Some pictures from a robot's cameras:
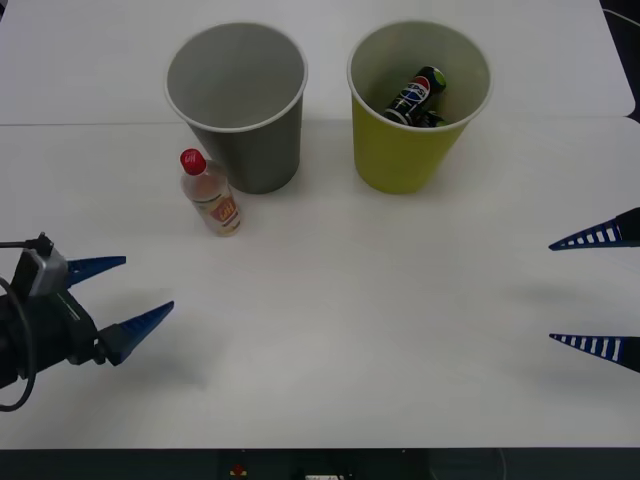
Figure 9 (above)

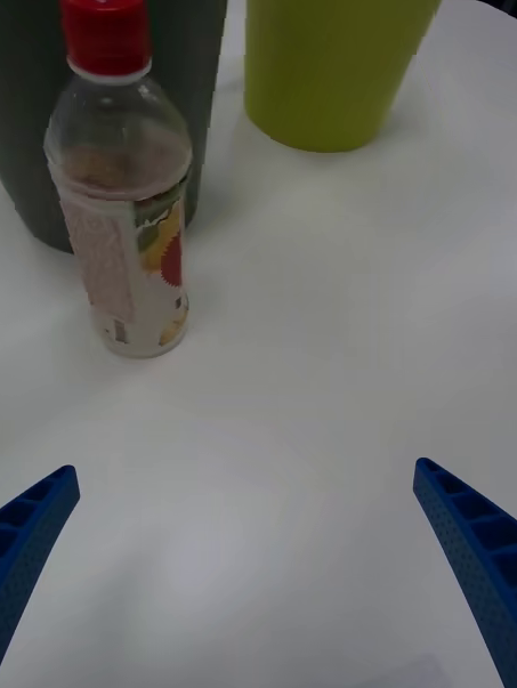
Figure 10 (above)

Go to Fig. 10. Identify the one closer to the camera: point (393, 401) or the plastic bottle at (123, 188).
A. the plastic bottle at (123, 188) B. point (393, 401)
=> A.
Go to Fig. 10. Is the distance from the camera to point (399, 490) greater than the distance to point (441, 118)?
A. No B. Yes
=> A.
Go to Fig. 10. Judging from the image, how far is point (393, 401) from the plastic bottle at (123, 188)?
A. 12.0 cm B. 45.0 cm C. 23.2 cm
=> C.
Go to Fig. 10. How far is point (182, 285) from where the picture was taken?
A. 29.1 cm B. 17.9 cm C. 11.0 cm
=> A.
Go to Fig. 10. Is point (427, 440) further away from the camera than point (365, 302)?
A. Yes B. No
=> B.
